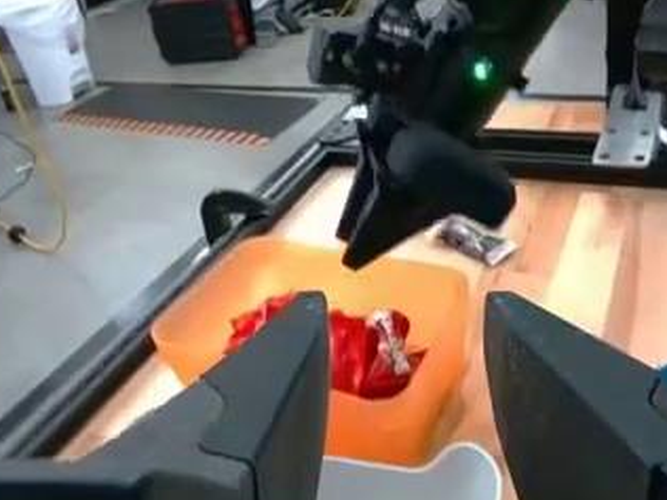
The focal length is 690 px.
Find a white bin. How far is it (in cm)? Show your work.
Position in the image: (36, 13)
Edge pixels: (17, 59), (83, 26)
Span in pixels = √((83 − 17)² + (59 − 26)²) = 74 px
Actual span ≈ 40.9 cm
Distance = focal length × actual span ÷ span in pixels = 690 × 40.9 ÷ 74 = 381.4 cm
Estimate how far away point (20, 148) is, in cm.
352.4
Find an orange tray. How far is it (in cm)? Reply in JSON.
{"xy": [378, 429], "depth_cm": 36.8}
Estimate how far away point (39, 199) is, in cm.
295.3
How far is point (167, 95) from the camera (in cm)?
389.1
